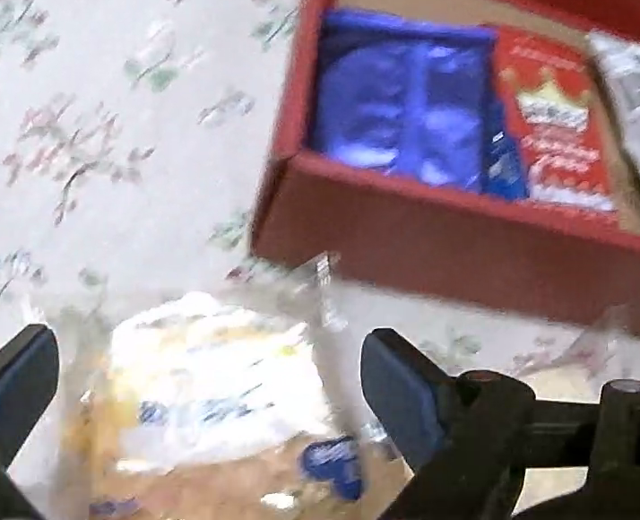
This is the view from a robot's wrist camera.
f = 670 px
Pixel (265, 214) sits 21.4cm from the camera.
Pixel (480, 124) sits 24.9cm from the camera.
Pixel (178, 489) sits 17.6cm from the camera.
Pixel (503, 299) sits 24.7cm from the camera.
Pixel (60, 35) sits 25.8cm from the camera.
